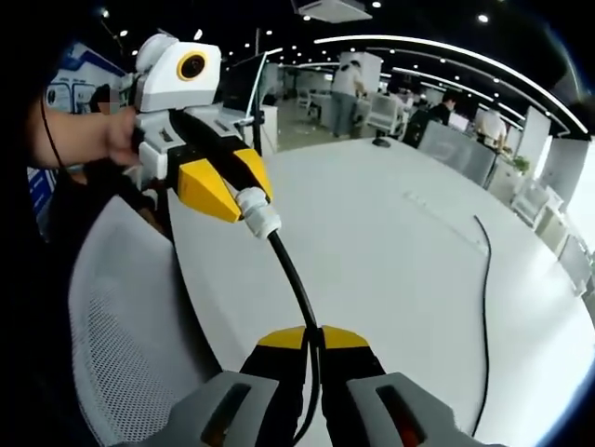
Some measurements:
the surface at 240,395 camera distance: 5 cm
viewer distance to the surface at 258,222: 11 cm
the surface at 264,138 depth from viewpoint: 183 cm
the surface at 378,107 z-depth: 233 cm
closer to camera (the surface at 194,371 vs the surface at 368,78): the surface at 194,371
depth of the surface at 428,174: 67 cm
